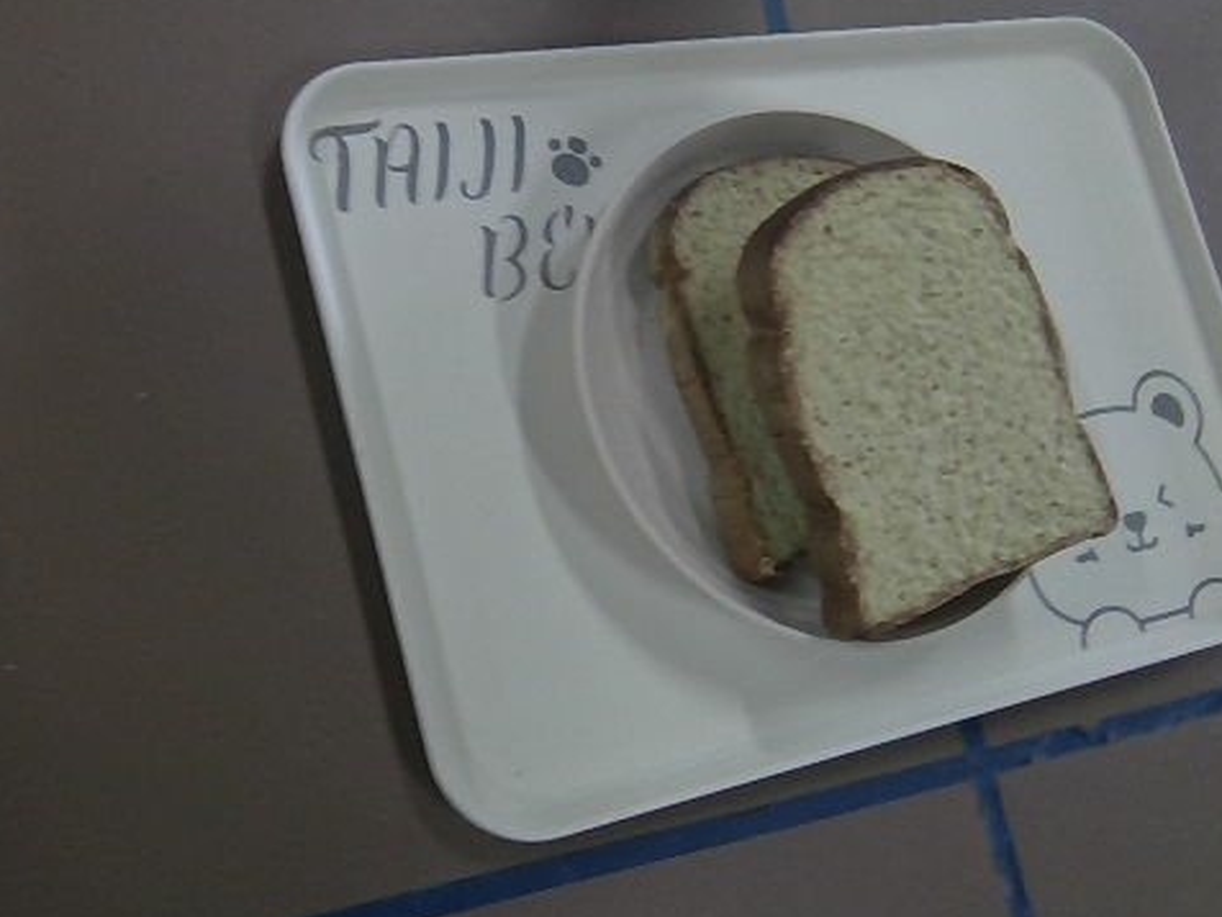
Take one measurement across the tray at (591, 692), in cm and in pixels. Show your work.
Real size ≈ 24.9 cm
Edge pixels: (713, 42), (887, 738)
Size in the image = √((887 − 713)² + (738 − 42)²) = 717 px
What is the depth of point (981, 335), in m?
0.375
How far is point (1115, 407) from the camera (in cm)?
43.5
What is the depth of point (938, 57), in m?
0.460
